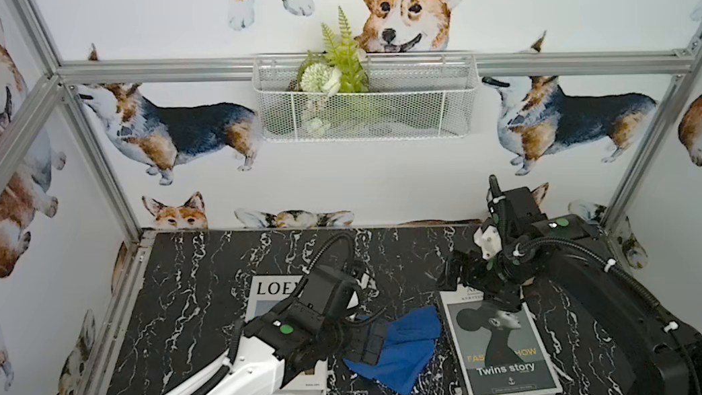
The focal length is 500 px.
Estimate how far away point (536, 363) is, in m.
0.957
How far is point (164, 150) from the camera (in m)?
1.098
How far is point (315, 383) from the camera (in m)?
0.928
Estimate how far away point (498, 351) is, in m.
0.976
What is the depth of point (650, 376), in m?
0.493
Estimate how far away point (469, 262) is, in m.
0.804
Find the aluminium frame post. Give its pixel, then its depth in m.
(688, 60), 0.936 m
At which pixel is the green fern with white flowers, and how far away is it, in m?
(339, 69), 0.833 m
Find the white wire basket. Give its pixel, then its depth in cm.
(436, 94), 85.6 cm
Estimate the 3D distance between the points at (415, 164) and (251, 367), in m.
0.731
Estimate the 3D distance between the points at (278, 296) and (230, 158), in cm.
33.1
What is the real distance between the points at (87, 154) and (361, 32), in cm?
61.8
